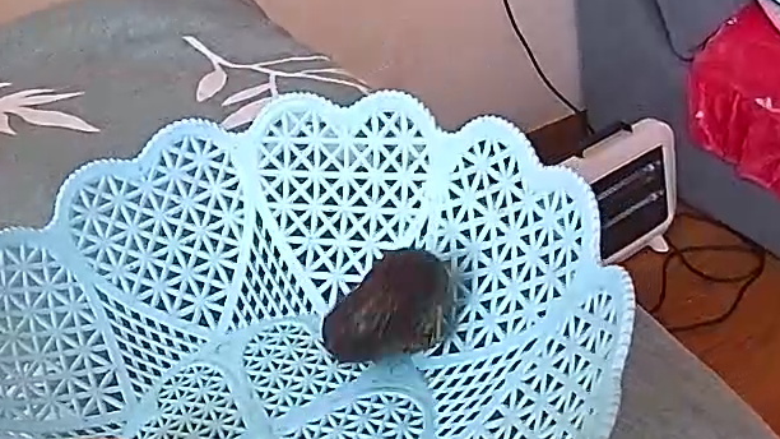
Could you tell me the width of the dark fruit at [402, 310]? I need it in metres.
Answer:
0.039
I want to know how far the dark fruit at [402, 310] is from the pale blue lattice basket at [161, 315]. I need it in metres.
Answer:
0.097
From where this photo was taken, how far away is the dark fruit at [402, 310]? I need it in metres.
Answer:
0.228
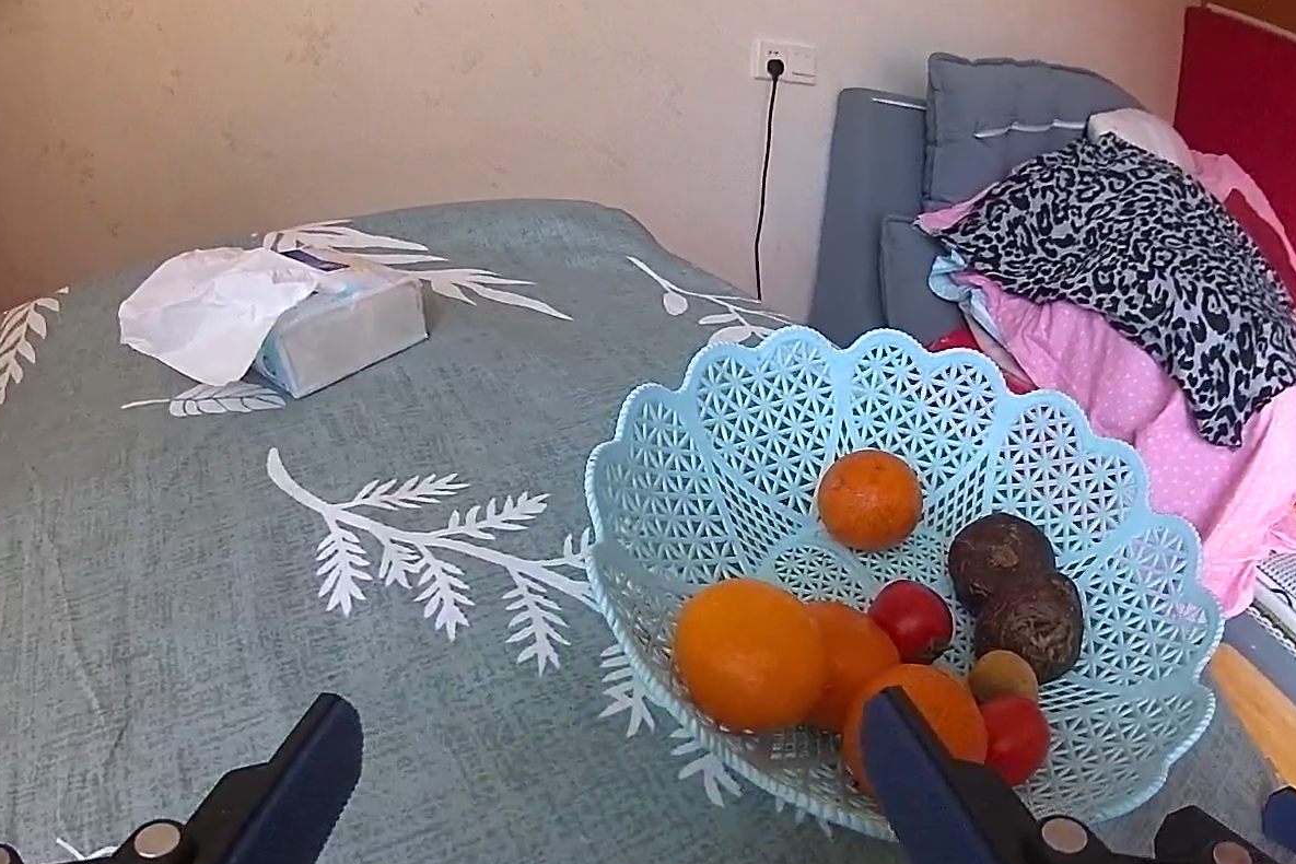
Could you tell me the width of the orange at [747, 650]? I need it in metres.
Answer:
0.037
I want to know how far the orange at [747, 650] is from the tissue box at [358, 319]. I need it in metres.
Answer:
0.271
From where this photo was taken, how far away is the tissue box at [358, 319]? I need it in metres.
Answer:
0.325
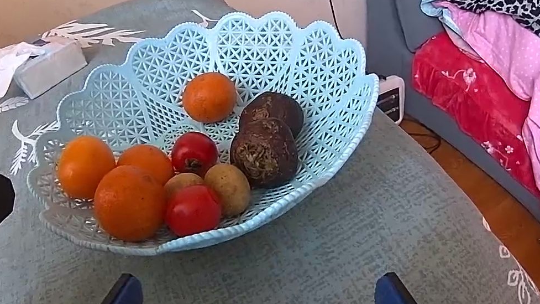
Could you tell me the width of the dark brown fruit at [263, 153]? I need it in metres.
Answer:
0.036
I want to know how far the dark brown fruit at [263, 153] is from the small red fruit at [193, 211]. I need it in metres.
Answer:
0.049
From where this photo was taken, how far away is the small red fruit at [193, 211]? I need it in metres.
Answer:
0.156
